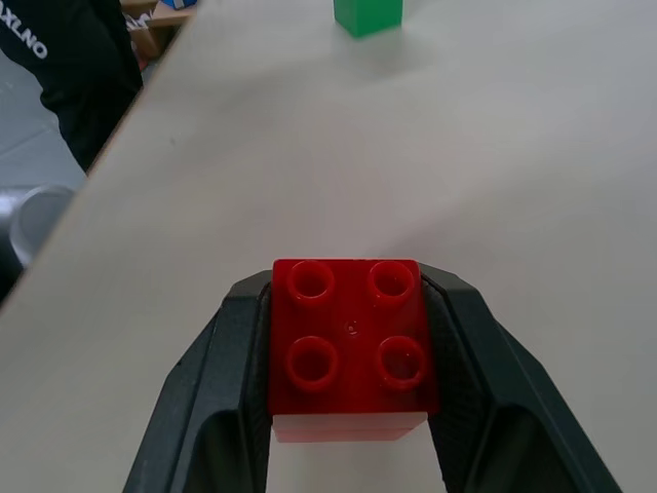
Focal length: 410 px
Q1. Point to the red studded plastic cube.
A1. 349,348

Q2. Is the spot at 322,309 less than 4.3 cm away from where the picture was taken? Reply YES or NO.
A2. NO

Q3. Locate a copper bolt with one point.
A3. The camera can't see the copper bolt from here.

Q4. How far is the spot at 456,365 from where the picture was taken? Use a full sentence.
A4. Relative to the camera, the spot at 456,365 sits at a depth of 6.6 cm.

